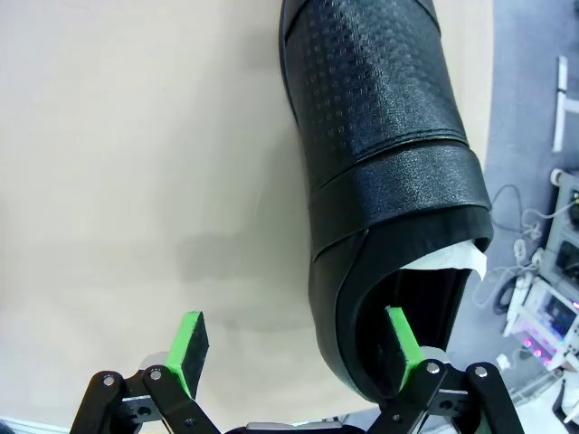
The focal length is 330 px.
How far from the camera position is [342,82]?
11.9 cm

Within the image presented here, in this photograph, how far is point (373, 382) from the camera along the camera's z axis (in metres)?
0.14

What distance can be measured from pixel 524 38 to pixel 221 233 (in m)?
1.66

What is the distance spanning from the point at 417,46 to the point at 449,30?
8.4cm

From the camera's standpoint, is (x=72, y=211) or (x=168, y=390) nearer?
(x=168, y=390)

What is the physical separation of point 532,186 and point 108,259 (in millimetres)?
1823

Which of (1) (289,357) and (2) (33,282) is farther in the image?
(1) (289,357)

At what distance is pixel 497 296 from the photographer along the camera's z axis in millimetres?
1630

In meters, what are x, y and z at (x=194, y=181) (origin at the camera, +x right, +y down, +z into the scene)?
(-0.053, -0.023, 0.177)

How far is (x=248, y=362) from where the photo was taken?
23.9cm

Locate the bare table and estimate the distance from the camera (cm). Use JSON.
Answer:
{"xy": [109, 136], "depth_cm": 15.6}

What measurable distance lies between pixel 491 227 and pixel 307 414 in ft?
0.87

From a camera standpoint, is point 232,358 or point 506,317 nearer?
point 232,358

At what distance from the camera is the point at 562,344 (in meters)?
1.38

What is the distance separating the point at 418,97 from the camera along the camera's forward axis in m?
0.11

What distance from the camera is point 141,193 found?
173 millimetres

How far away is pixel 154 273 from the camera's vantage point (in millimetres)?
194

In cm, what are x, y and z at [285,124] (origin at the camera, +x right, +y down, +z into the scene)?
(-0.3, -5.4, 17.4)
